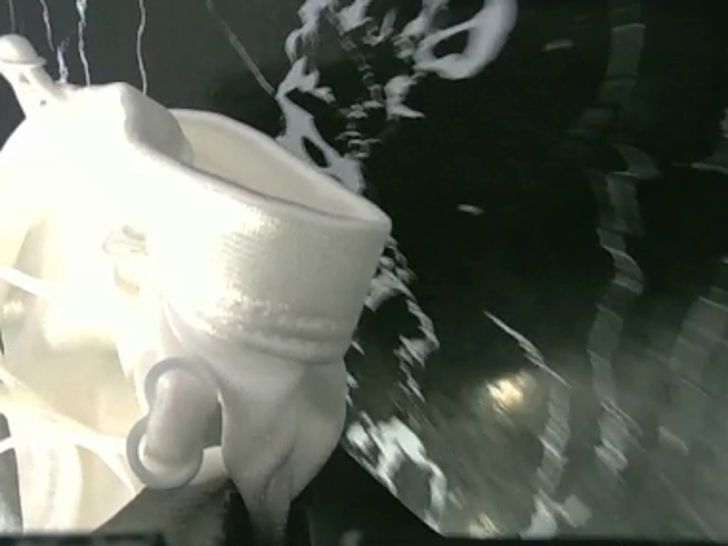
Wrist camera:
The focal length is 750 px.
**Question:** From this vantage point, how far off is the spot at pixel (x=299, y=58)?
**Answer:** The depth is 0.182 m.

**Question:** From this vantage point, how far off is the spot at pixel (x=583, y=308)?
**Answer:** The depth is 0.164 m.

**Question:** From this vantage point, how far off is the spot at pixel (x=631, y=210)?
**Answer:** The depth is 0.152 m.

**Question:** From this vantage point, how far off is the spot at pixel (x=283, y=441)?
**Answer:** The depth is 0.101 m.

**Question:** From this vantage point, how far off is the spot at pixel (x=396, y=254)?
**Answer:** The depth is 0.186 m.

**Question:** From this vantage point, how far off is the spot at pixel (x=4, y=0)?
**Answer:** The depth is 0.240 m.

